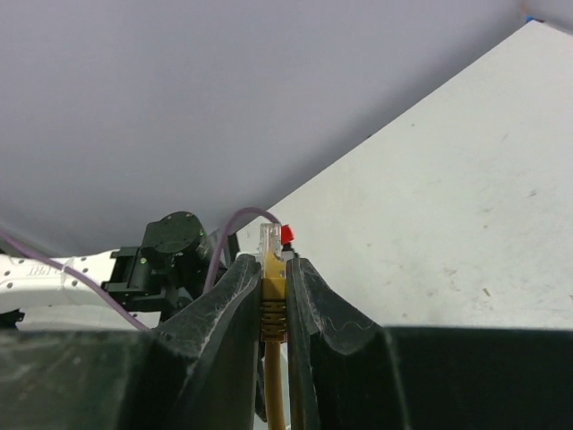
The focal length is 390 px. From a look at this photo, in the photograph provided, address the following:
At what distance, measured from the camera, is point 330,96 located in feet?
2.429

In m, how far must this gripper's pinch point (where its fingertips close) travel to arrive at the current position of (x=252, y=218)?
0.721

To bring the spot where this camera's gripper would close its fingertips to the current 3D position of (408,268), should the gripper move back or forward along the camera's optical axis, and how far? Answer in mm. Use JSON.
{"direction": "forward", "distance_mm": 431}

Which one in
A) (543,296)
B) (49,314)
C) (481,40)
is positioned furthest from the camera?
(481,40)

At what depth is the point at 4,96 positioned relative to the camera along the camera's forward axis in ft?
1.997

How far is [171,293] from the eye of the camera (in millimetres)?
470

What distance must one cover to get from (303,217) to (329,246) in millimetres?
105

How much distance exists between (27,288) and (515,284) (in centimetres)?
60.4

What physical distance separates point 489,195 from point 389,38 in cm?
33.3

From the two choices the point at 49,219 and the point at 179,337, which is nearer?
the point at 179,337

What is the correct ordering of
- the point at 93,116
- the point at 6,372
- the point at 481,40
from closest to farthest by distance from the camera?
the point at 6,372 < the point at 93,116 < the point at 481,40

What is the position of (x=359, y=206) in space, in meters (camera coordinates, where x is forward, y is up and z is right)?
(0.699, 0.015, 0.130)

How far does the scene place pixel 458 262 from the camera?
1.770 ft

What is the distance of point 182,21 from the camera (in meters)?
0.601

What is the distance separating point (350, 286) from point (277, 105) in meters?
0.356

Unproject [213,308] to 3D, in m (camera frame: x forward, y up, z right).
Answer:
(0.089, -0.021, -0.017)

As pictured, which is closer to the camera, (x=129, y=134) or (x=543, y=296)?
(x=543, y=296)

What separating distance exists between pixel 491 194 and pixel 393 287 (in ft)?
0.640

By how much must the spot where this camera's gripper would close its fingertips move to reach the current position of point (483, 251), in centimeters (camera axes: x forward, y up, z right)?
(38.0, -3.1, 27.2)

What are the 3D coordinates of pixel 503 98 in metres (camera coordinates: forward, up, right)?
(0.643, 0.193, 0.359)

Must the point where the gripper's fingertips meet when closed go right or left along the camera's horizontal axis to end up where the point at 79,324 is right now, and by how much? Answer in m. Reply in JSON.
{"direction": "left", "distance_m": 0.297}

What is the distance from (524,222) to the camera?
20.39 inches

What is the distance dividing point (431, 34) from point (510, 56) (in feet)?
0.467

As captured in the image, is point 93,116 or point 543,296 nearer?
point 543,296

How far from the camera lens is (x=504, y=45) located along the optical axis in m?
0.702

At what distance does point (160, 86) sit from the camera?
657mm

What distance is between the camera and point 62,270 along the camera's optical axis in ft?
1.564
